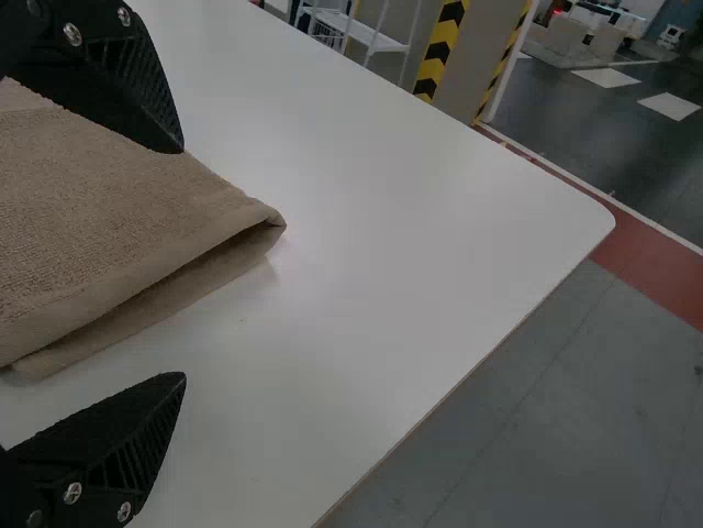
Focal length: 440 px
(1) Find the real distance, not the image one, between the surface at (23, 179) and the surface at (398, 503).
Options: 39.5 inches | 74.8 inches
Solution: 39.5 inches
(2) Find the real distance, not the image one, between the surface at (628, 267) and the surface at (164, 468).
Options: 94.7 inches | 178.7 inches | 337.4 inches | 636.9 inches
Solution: 94.7 inches
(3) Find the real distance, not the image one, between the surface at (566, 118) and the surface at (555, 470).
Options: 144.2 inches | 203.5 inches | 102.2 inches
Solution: 144.2 inches
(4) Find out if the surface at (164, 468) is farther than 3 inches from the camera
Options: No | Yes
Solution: Yes
